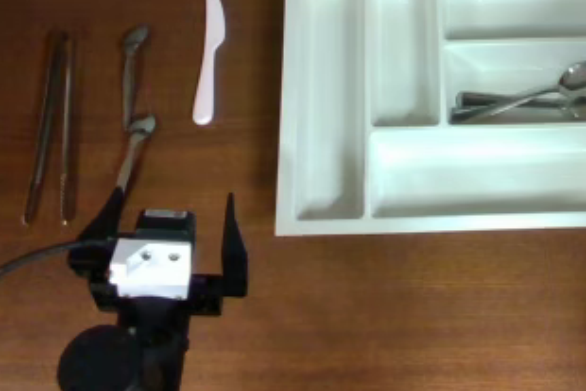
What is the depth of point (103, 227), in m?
0.719
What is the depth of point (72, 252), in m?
0.695
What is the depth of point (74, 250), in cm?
69.6
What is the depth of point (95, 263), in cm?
69.2
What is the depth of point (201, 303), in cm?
72.2
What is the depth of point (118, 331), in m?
0.601
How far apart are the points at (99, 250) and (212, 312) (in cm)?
10.8
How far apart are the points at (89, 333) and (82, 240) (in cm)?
12.2
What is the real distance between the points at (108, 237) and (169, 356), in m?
0.138
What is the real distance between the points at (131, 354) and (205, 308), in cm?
14.2
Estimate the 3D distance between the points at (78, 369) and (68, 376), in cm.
0.7
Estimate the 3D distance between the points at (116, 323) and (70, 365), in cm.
3.8
